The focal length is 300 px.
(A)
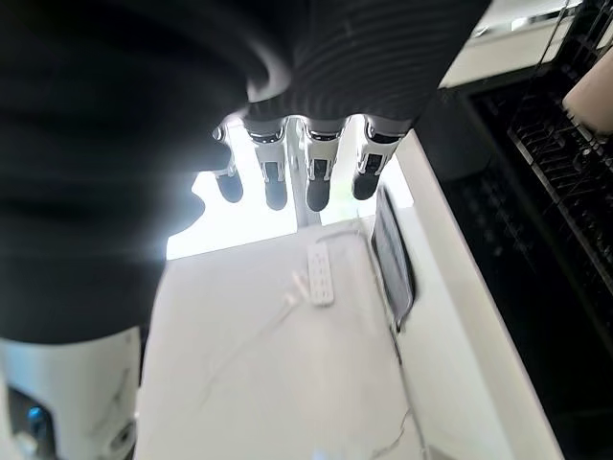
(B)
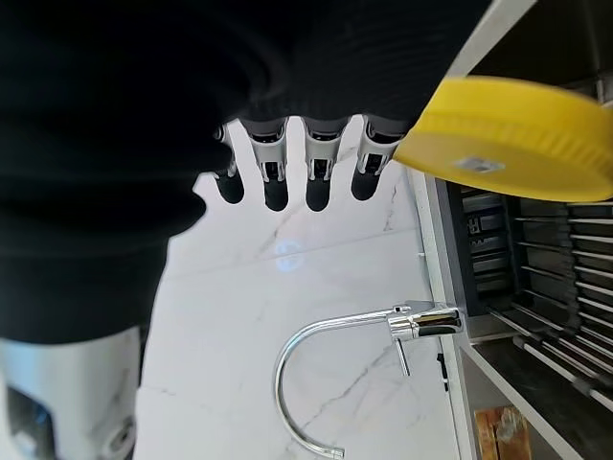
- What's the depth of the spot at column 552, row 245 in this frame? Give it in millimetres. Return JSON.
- {"answer_mm": 328}
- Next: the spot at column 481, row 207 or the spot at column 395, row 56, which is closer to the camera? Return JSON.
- {"answer": "spot at column 395, row 56"}
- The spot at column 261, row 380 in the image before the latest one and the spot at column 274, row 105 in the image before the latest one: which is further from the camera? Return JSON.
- {"answer": "spot at column 261, row 380 in the image before the latest one"}
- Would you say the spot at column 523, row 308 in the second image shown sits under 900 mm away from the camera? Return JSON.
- {"answer": true}
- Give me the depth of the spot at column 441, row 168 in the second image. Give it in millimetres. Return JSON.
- {"answer_mm": 288}
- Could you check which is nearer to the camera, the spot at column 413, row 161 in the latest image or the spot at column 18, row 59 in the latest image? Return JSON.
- {"answer": "spot at column 18, row 59 in the latest image"}
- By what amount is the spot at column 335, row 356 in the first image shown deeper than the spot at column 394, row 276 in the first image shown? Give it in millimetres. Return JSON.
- {"answer_mm": 308}
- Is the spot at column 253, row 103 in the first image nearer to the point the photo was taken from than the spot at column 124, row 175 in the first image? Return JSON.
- {"answer": false}
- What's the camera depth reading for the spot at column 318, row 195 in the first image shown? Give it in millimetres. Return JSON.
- {"answer_mm": 185}
